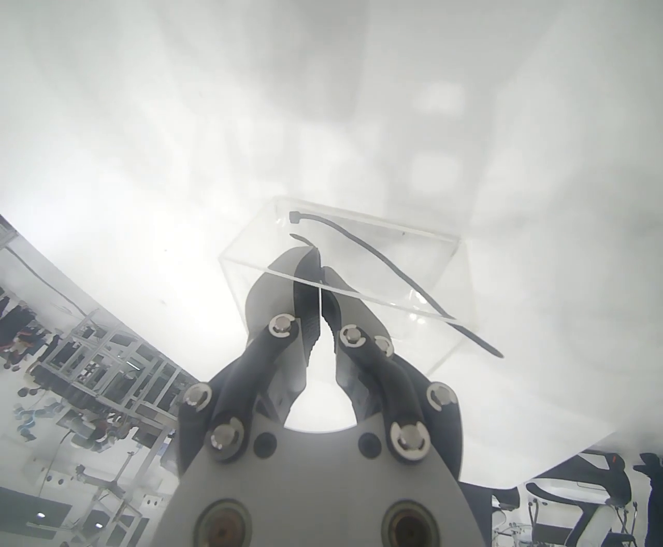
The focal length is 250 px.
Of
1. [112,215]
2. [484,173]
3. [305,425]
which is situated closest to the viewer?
[484,173]

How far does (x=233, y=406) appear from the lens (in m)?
0.062

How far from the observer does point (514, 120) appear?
0.236 feet

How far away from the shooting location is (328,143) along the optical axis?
0.315 feet

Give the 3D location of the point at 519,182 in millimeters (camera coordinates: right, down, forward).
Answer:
(69, -32, 83)

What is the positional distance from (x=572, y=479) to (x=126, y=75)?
3081mm

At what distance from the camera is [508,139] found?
0.076 m

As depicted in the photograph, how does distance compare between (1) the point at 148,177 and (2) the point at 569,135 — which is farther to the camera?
(1) the point at 148,177

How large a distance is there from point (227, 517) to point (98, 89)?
173 millimetres

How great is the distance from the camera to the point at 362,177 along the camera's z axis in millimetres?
101

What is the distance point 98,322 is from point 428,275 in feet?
14.575

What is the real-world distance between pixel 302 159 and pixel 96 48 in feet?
0.330

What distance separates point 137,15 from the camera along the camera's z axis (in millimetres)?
80

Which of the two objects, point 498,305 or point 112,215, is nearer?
point 498,305

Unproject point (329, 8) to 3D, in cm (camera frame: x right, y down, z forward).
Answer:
(0.2, -7.7, 6.7)

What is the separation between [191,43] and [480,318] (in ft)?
0.600

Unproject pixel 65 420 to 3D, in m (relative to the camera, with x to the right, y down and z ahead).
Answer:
(-3.093, 1.779, 2.703)

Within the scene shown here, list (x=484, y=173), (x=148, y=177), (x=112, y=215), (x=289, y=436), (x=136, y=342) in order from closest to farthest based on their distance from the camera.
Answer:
(x=289, y=436) → (x=484, y=173) → (x=148, y=177) → (x=112, y=215) → (x=136, y=342)

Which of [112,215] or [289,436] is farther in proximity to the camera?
[112,215]

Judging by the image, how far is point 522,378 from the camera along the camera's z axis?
0.163 m

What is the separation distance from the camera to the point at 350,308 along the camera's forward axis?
9.8cm

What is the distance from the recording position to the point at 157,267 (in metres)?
0.213

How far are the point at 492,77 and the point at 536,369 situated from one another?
0.171 m
